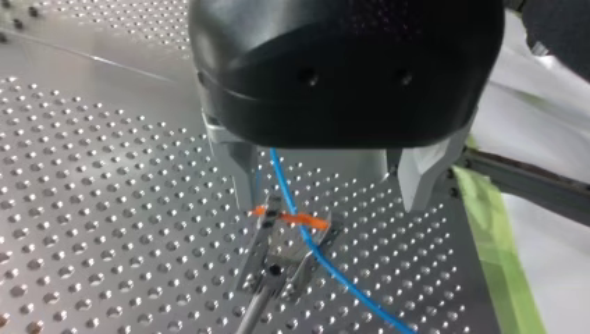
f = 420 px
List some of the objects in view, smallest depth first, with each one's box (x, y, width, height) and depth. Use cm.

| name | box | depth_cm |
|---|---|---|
| metal clamp | [235, 196, 109, 138] | 19.7 |
| green tape | [454, 167, 91, 167] | 40.0 |

